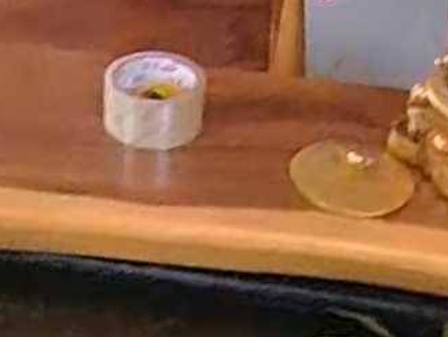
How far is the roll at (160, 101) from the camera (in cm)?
87.3
